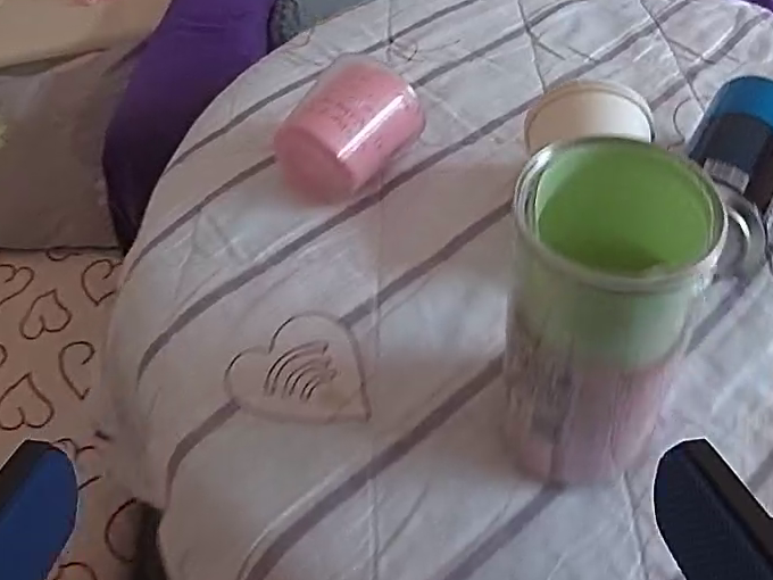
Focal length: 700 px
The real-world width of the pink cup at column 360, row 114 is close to 5.7 cm.
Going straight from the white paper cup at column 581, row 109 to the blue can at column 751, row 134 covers 9.3 cm.
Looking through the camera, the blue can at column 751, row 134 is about 31.9 cm away.
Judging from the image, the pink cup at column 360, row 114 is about 8.6 cm long.
